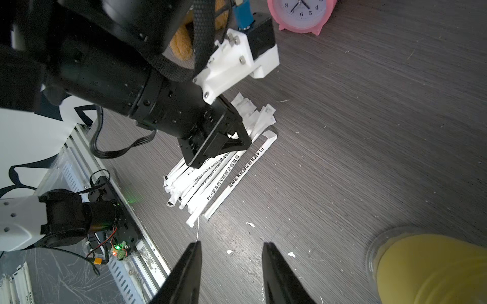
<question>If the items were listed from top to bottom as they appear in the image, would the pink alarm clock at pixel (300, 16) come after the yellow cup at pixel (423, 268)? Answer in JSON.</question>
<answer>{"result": "no"}</answer>
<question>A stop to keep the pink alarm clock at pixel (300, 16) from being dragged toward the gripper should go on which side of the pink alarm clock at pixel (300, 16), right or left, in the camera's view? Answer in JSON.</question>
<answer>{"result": "left"}</answer>
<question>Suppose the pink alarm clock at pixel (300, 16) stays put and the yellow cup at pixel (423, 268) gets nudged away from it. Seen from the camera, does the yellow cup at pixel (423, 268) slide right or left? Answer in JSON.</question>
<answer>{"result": "right"}</answer>
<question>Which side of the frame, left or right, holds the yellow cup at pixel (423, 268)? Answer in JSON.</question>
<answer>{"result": "right"}</answer>
